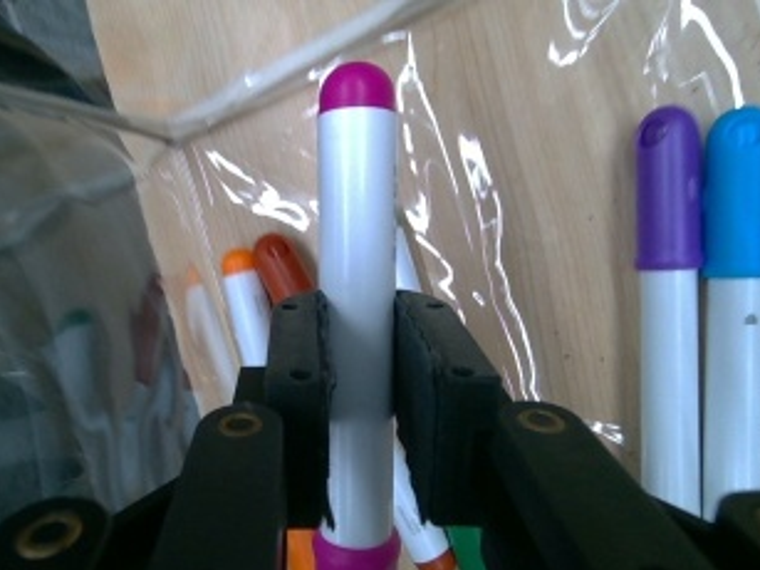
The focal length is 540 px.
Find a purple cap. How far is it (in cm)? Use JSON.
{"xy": [667, 135], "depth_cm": 15.3}
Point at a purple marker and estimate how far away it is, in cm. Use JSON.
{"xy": [357, 551], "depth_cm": 10.8}
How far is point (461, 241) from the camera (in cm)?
18.5
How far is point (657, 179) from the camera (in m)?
0.154
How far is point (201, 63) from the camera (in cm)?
21.1
